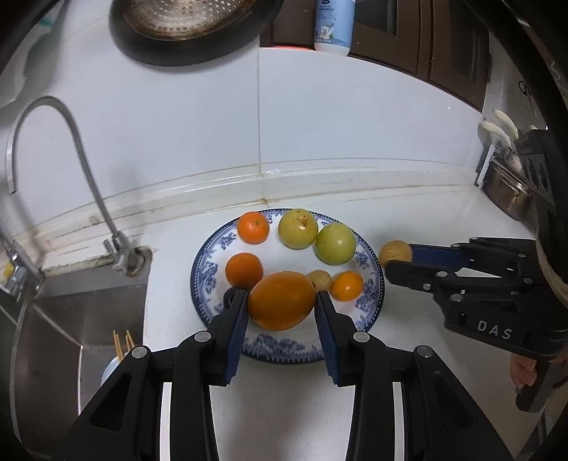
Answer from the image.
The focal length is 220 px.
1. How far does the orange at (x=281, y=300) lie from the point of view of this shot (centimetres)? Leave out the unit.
10.2
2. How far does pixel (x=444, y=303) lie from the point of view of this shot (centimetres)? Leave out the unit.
8.7
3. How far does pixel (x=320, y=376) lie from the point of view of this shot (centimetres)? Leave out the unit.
15.5
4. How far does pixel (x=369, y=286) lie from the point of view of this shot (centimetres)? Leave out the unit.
21.6
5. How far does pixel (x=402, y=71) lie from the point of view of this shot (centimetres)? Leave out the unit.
29.8
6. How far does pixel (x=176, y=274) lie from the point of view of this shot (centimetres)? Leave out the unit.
23.7
